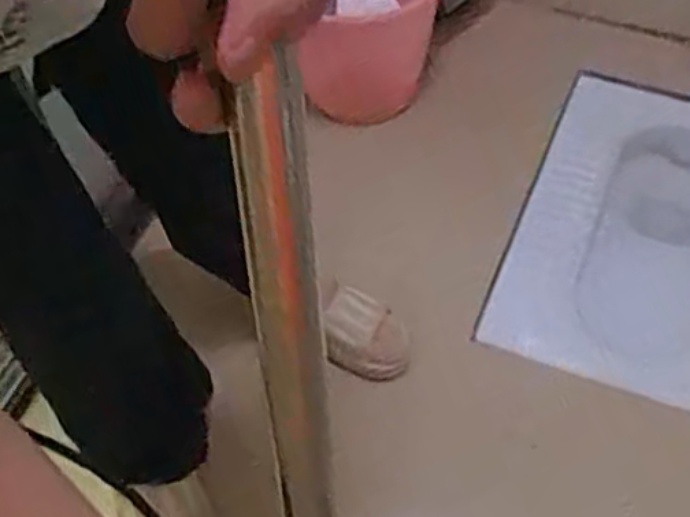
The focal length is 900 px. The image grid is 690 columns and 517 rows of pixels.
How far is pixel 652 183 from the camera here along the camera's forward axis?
152.8cm

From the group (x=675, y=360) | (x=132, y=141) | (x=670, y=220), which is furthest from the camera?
(x=670, y=220)

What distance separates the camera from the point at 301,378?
13.37 inches

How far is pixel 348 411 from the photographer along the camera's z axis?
1241 millimetres

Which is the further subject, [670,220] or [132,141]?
[670,220]

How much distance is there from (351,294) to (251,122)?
0.99m

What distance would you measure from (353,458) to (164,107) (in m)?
0.51

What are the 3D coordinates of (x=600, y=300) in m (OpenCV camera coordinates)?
(0.395, 0.065, 1.390)

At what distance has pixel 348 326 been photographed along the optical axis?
124.3 centimetres

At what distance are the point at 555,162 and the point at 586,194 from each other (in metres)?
0.08

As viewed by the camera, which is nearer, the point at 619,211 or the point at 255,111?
the point at 255,111

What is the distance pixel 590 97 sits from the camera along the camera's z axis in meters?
1.59

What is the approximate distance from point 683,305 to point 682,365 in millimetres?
118

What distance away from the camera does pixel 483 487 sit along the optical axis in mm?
1266

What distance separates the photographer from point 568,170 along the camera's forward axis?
1.51m

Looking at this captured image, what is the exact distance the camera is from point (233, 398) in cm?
119.8

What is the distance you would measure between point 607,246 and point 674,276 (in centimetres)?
11.6

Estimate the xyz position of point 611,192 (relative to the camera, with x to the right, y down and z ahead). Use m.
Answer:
(0.448, -0.112, 1.517)

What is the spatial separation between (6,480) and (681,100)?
57.36 inches

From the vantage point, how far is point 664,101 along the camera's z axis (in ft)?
5.19

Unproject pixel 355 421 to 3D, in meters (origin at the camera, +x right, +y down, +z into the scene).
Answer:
(0.014, 0.225, 1.232)

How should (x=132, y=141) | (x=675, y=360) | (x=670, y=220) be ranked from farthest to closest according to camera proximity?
(x=670, y=220)
(x=675, y=360)
(x=132, y=141)

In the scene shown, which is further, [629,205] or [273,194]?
[629,205]
